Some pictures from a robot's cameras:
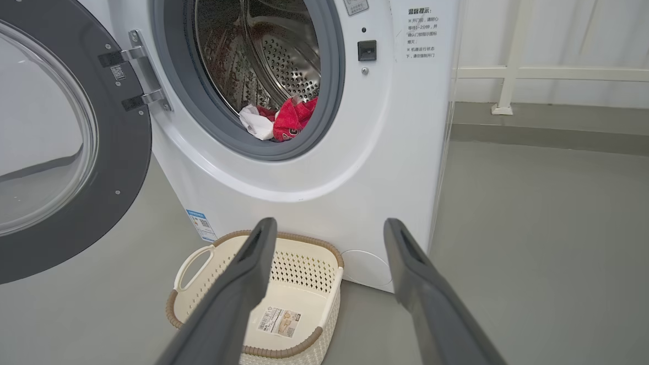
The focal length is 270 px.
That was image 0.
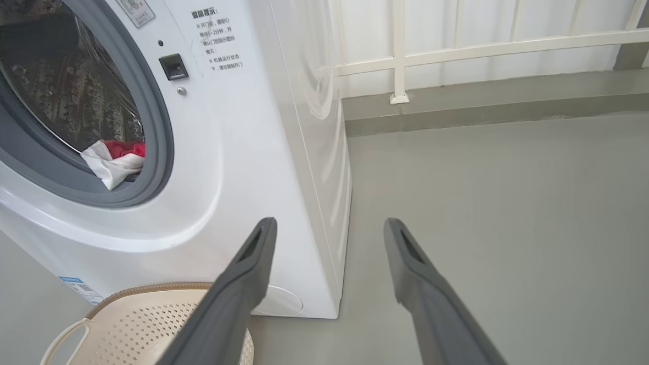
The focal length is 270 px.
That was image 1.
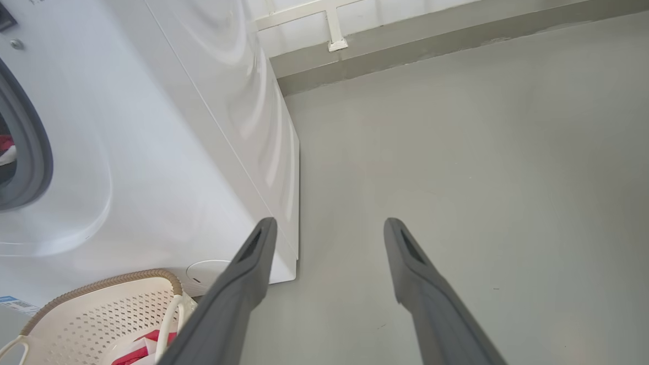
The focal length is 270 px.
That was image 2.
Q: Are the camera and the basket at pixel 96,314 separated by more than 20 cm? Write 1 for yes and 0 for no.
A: 1
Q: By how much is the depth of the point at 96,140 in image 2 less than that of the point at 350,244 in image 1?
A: 40.7 cm
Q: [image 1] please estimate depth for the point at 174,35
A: 25.1 cm
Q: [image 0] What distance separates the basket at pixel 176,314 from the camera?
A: 44.1 cm
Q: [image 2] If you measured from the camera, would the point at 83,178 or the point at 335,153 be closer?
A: The point at 83,178
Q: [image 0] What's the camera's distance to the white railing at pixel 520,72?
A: 105.9 cm
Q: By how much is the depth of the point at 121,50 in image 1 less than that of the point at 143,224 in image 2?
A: 8.1 cm
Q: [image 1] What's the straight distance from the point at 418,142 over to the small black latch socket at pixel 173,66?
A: 91.3 cm
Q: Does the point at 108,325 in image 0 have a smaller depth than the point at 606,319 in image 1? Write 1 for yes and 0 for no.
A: 0
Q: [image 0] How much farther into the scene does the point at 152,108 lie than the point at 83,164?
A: 9.7 cm
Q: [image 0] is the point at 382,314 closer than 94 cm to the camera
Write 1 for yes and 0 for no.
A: 1
